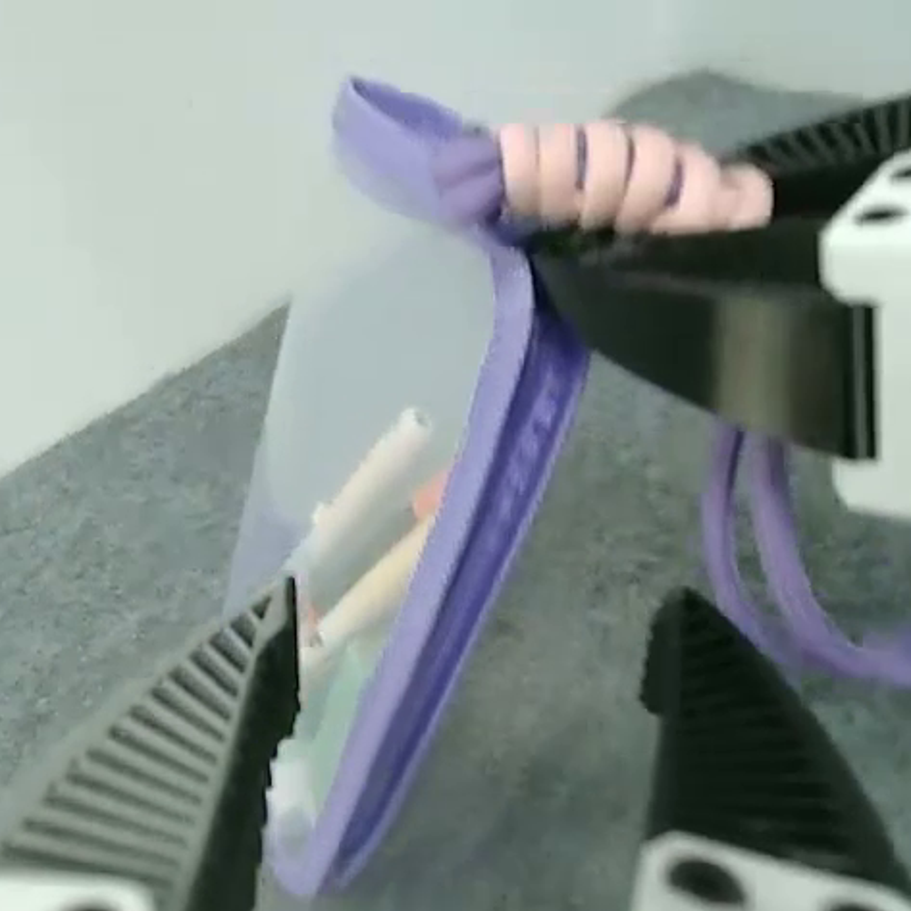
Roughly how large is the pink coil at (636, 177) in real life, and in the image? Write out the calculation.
Real span ≈ 4.2 cm
Edges: (505, 177), (767, 177)
Span in pixels = 767 - 505 = 262 px
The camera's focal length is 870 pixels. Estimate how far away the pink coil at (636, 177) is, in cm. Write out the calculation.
Depth = focal length * real span / span in pixels = 870 * 4.2 / 262 = 13.9 cm
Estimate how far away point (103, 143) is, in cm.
46.5
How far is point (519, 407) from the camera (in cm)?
16.4
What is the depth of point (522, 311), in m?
0.157
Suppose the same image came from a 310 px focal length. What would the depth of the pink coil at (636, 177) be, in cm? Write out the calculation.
Depth = focal length * real span / span in pixels = 310 * 4.2 / 262 = 5.0 cm
